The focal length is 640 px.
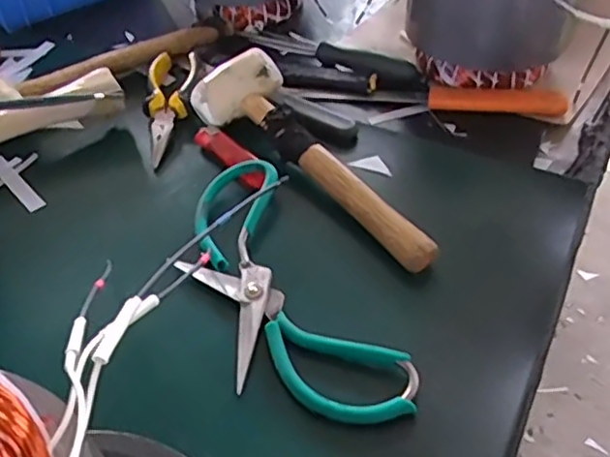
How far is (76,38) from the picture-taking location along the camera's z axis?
701mm

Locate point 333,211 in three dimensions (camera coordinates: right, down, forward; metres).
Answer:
(0.022, -0.013, 0.497)

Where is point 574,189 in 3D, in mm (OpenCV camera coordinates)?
(204, -30, 483)

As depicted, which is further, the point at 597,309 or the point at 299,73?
the point at 597,309

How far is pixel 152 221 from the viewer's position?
1.592 feet

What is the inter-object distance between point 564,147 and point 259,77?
0.266 metres

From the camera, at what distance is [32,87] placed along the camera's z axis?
58.8 centimetres

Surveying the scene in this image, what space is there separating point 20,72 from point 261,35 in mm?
253

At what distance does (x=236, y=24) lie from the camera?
2.343 feet

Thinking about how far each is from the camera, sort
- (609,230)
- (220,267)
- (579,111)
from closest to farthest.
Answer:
1. (220,267)
2. (579,111)
3. (609,230)

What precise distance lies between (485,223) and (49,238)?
326mm

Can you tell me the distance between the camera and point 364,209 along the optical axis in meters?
0.453

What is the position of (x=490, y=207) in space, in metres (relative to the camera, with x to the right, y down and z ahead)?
(0.140, -0.016, 0.482)

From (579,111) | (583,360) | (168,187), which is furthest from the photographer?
(583,360)

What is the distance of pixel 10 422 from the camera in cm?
21.0

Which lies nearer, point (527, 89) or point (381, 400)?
point (381, 400)

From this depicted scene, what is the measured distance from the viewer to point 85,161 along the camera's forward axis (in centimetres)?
54.3

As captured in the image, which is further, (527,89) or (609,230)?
(609,230)

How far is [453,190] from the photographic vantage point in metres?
0.499

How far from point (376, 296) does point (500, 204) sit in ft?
0.406

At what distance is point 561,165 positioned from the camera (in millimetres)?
525

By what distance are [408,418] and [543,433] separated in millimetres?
922

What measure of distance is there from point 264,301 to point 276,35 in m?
0.383
